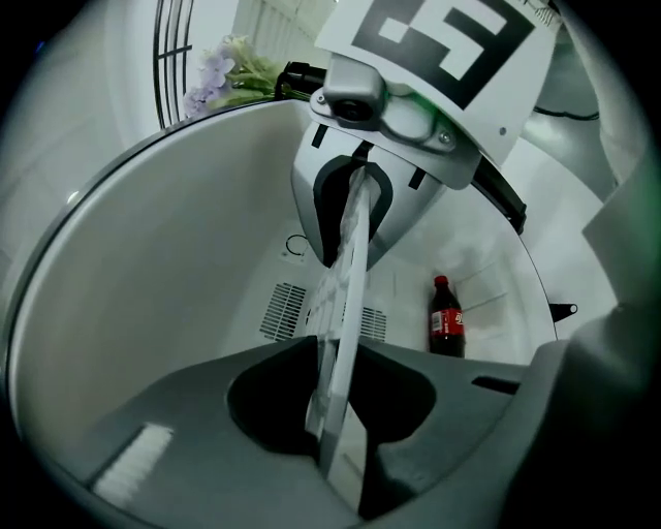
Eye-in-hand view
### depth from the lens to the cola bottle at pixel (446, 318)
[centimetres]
~23.3 cm

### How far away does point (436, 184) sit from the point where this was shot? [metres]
~0.073 m

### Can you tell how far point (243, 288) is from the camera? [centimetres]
~21.0 cm

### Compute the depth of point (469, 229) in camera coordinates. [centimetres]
~22.9 cm

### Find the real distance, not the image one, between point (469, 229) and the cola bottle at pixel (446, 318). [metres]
~0.169 m

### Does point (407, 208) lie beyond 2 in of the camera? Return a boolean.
true

